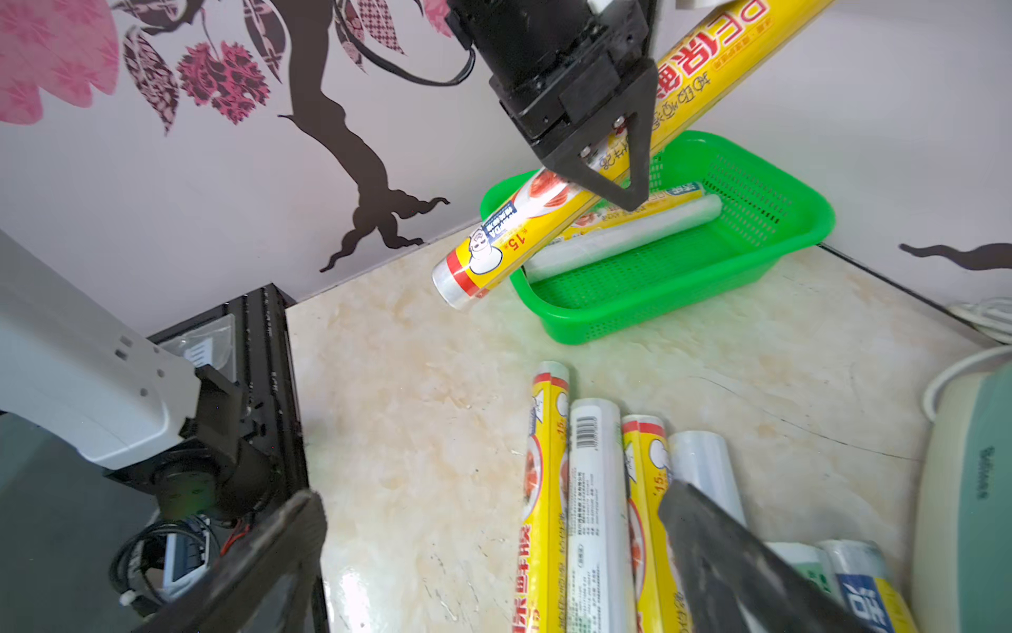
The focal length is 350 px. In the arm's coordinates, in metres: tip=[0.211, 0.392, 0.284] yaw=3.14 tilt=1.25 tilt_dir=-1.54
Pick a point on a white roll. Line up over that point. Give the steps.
White roll: at (599, 561)
Spot straight below the gripper: (528, 618)
Gap right in the image ≈ 0.054 m
Gap up in the image ≈ 0.029 m
Image right, in the arm's axes = (cos(yaw), sin(yaw)) = (cos(3.14), sin(3.14)) = (-1.000, 0.002)
Image up, in the arm's axes = (-sin(yaw), cos(yaw)) = (-0.002, -1.000)
Move = gap right * image right + gap up * image up = 0.054 * (-1.000, 0.002) + 0.029 * (-0.002, -1.000) = (-0.054, -0.029) m
Target = tip + move = (0.211, 0.392) + (-0.054, -0.029) = (0.157, 0.363) m
Distance to move = sqrt((-0.054)^2 + (-0.029)^2) = 0.061 m
Already lined up (within 0.02 m)? 0.061 >= 0.02, so no
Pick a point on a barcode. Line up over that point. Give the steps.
Barcode: at (585, 423)
Spot straight below the gripper: (528, 618)
Gap right in the image ≈ 0.062 m
Gap up in the image ≈ 0.130 m
Image right, in the arm's axes = (cos(yaw), sin(yaw)) = (cos(3.14), sin(3.14)) = (-1.000, 0.002)
Image up, in the arm's axes = (-sin(yaw), cos(yaw)) = (-0.002, -1.000)
Move = gap right * image right + gap up * image up = 0.062 * (-1.000, 0.002) + 0.130 * (-0.002, -1.000) = (-0.062, -0.130) m
Target = tip + move = (0.211, 0.392) + (-0.062, -0.130) = (0.149, 0.262) m
Distance to move = sqrt((-0.062)^2 + (-0.130)^2) = 0.144 m
Already lined up (within 0.02 m)? 0.144 >= 0.02, so no
